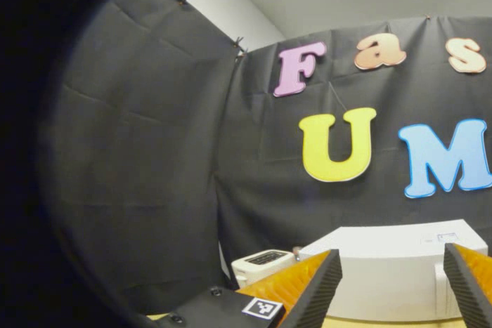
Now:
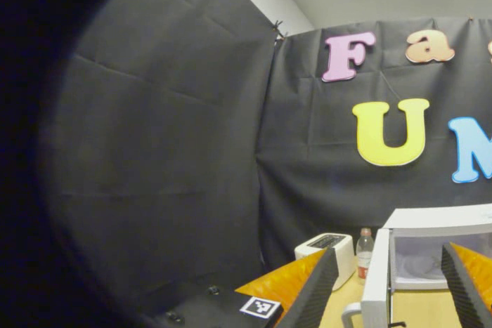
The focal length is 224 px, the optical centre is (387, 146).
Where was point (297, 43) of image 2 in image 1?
[254, 58]
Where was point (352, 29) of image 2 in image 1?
[305, 40]
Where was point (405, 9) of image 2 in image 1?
[376, 17]
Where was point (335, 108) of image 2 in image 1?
[285, 123]
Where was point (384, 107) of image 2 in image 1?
[330, 119]
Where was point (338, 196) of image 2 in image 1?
[287, 213]
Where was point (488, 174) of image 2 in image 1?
[447, 187]
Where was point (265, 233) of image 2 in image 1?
[225, 247]
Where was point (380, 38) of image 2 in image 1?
[331, 47]
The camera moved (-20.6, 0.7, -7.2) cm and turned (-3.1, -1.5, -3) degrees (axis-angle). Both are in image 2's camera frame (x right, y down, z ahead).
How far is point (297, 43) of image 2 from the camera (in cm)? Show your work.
Match in image 1: (254, 58)
Lens distortion: too large to triangulate
Estimated depth ~ 122.8 cm
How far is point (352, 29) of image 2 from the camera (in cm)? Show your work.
Match in image 1: (305, 40)
Lens distortion: too large to triangulate
Estimated depth ~ 123.7 cm
